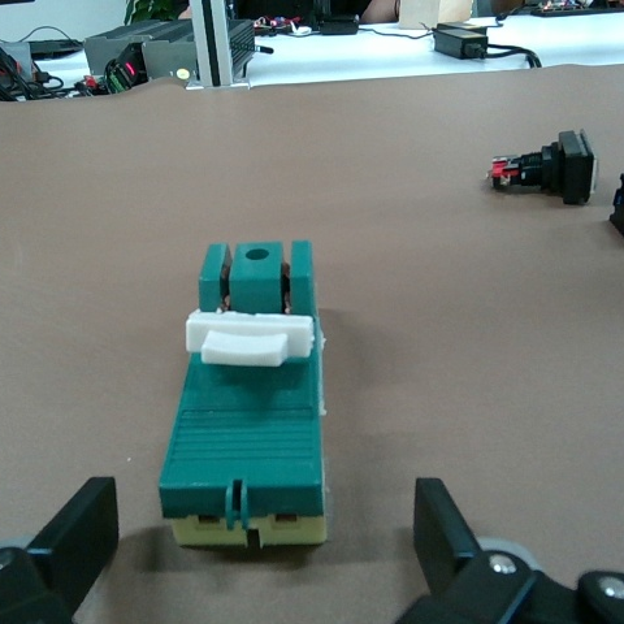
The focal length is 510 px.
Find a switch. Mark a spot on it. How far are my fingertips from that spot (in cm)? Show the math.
Where the fingertips would meet: at (264, 508), depth ≈ 16.4 cm
Switch: at (251, 403), depth ≈ 15.0 cm
Ahead = object depth - fingertip depth = 15.0 - 16.4 = -1.4 cm
Right of the fingertips ≈ -0.3 cm
Down from the fingertips ≈ -3.7 cm
Straight-line distance = √(ahead² + right² + down²) = √((-1.4)² + (-0.3)² + (-3.7)²) = 4.0 cm
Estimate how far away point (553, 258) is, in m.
0.271
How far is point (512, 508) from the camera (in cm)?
15.2
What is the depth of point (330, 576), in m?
0.137
